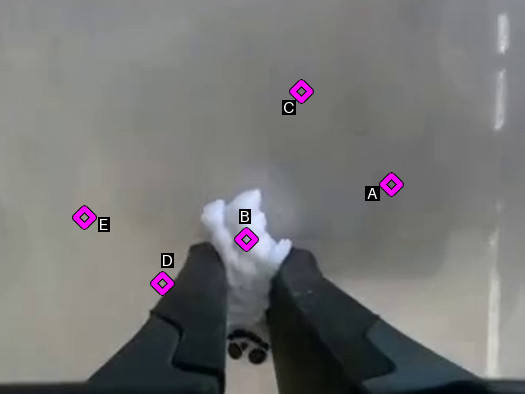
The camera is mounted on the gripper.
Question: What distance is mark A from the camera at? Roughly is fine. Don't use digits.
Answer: one hundred millimetres

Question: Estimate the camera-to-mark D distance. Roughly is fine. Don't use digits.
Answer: one hundred fourteen millimetres

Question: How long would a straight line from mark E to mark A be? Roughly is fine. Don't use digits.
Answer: sixty-three millimetres

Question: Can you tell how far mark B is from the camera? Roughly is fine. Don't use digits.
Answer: one hundred two millimetres

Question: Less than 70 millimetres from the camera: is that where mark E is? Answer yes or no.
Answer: no

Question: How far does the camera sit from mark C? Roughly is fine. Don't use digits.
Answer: ninety-six millimetres

